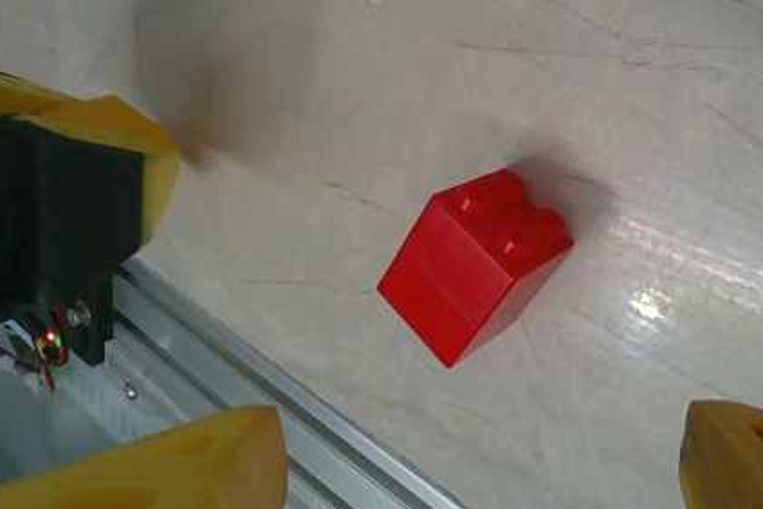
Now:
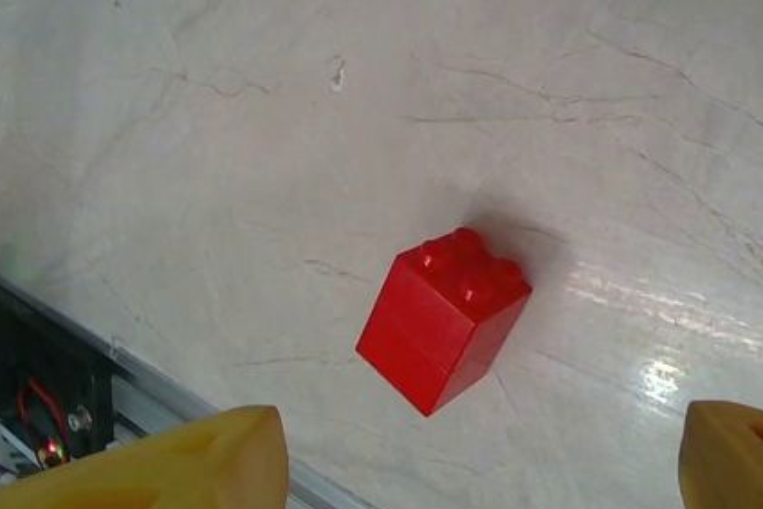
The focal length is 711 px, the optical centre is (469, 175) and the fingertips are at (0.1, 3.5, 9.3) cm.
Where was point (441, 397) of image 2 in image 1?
[465, 350]
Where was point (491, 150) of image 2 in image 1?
[545, 88]
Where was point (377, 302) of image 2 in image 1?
[405, 243]
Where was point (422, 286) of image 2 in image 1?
[459, 232]
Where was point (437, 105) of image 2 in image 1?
[489, 31]
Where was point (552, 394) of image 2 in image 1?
[582, 354]
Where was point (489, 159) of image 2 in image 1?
[542, 98]
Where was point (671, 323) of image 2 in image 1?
[726, 300]
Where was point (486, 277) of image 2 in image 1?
[528, 228]
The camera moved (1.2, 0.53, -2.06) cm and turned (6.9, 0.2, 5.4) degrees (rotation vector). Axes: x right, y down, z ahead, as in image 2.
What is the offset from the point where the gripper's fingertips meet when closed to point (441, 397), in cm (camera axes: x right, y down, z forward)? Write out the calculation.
Match in image 1: (465, 350)
Lens distortion: small
With the camera's turn undone = (465, 350) rotated by (-6.9, -0.2, -5.4) degrees = (484, 444)
Shift in y = 444 − 397 = 47 px
Pixels from centre = 444 − 175 = 269 px
Depth = (focal length × move down − pixels from centre × move ahead) / shift = (711 × 0.53 − 269 × (-2.06)) / 47 = (376.83 − (-554.14)) / 47 = 930.97 / 47 = 19.8 cm
Right of the camera = (x − centre x) × depth / focal length = (441 − 469) × 19.8 / 711 = -0.8 cm
Down from the camera = (y − centre y) × depth / focal length = (397 − 175) × 19.8 / 711 = 6.2 cm
From the fingertips = (right, down, depth) − fingertips = (-0.8, 6.2, 19.8) − (0.1, 3.5, 9.3) = (-0.9, 2.7, 10.5) cm
Between the fingers? no
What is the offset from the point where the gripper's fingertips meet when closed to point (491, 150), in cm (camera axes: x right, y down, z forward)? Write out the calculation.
Match in image 1: (545, 88)
Lens distortion: small
With the camera's turn undone = (545, 88) rotated by (-6.9, -0.2, -5.4) degrees = (537, 167)
Shift in x = 537 − 491 = 46 px
Pixels from centre = 537 − 469 = 68 px
Depth = (focal length × move right − pixels from centre × move ahead) / shift = (711 × 1.2 − 68 × (-2.06)) / 46 = (853.2 − (-140.08)) / 46 = 993.28 / 46 = 21.6 cm
Right of the camera = (x − centre x) × depth / focal length = (491 − 469) × 21.6 / 711 = 0.7 cm
Down from the camera = (y − centre y) × depth / focal length = (150 − 175) × 21.6 / 711 = -0.8 cm
From the fingertips = (right, down, depth) − fingertips = (0.7, -0.8, 21.6) − (0.1, 3.5, 9.3) = (0.6, -4.3, 12.3) cm
Between the fingers? no
